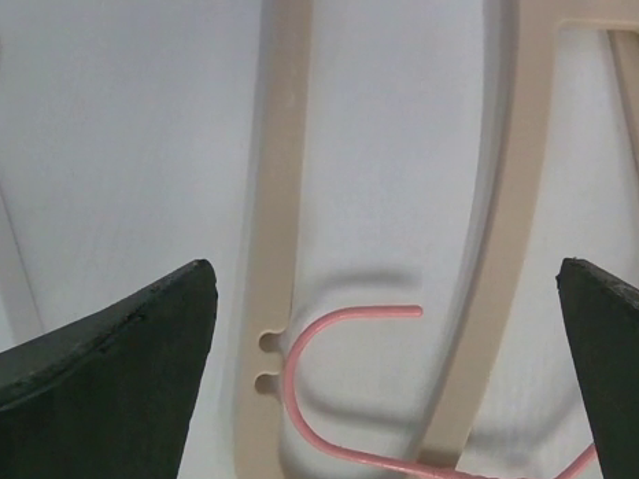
The forward offset of the pink hook at (358, 313) from the gripper's fingertips along the gripper's pointing direction is 0.030 meters.
With the gripper as reference, the pink hook at (358, 313) sits to the left.
